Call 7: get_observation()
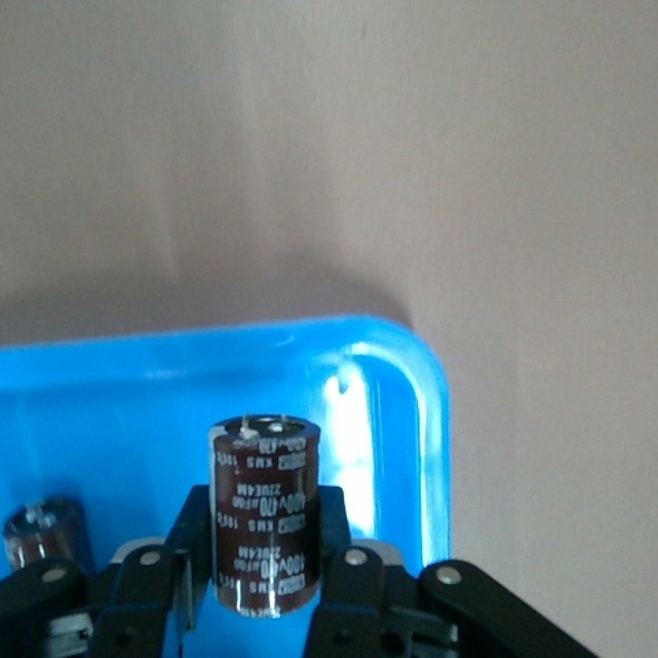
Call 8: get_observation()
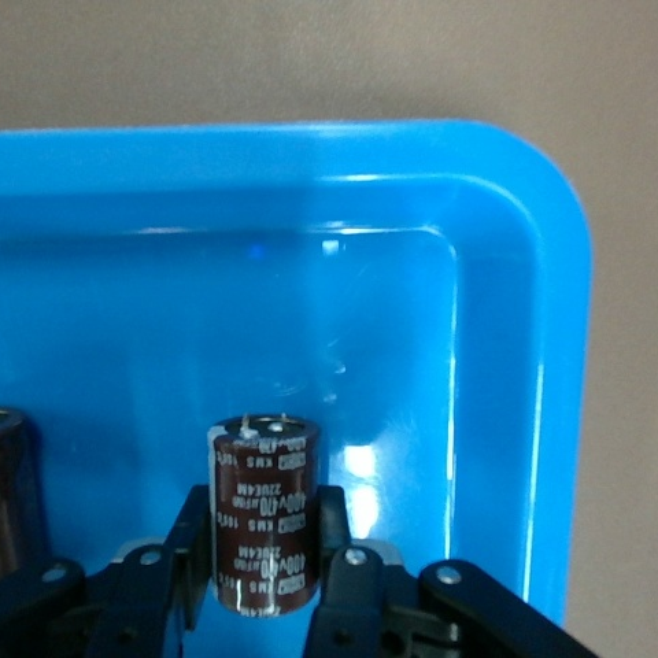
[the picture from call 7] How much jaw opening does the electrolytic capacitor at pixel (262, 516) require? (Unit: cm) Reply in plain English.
My estimate is 2.7 centimetres.
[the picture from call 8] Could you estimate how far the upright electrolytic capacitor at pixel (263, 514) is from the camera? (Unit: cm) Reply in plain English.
It's roughly 12.8 centimetres from the lens.
